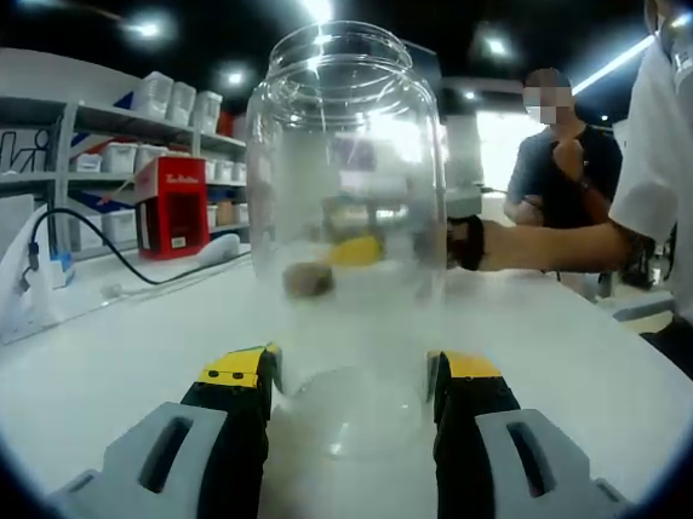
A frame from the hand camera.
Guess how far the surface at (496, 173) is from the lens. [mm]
3524mm
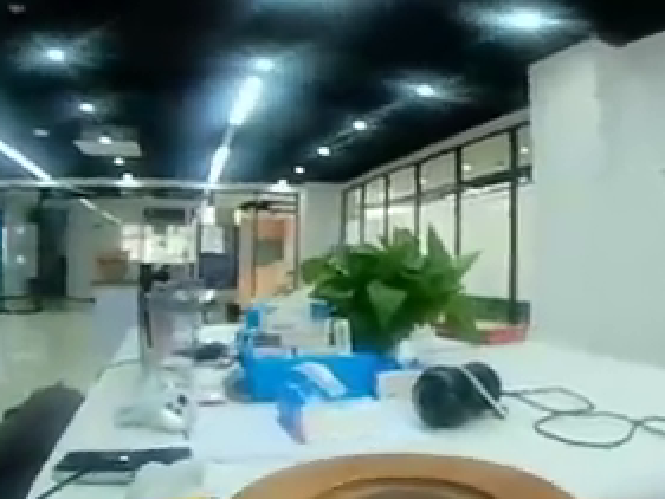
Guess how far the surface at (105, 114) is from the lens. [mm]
4803mm
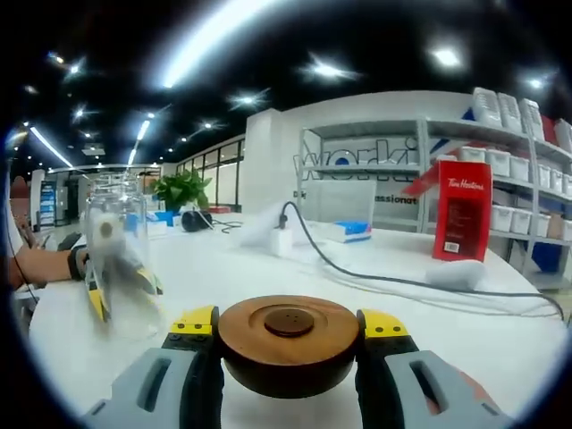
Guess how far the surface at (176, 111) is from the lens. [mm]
2791mm
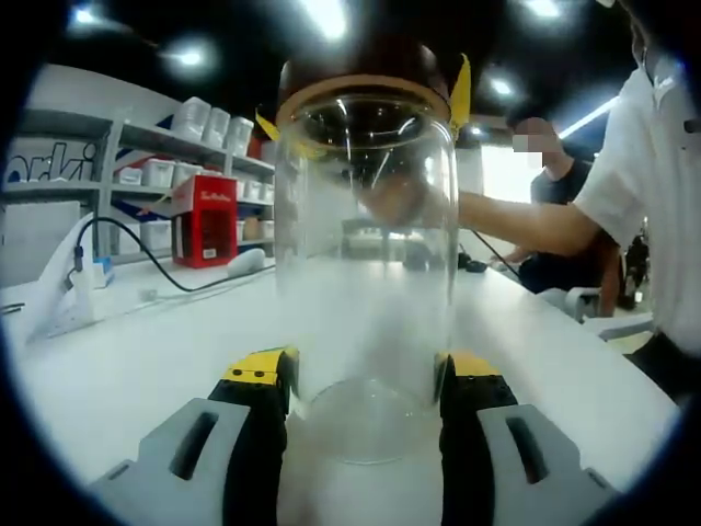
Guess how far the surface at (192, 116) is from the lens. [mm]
1303mm
